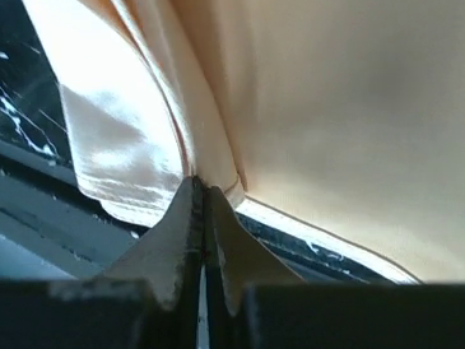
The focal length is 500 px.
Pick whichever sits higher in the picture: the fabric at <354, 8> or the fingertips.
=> The fabric at <354, 8>.
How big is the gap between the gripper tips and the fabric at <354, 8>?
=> About 7.2 cm.
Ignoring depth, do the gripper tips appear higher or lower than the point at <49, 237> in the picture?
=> Higher.
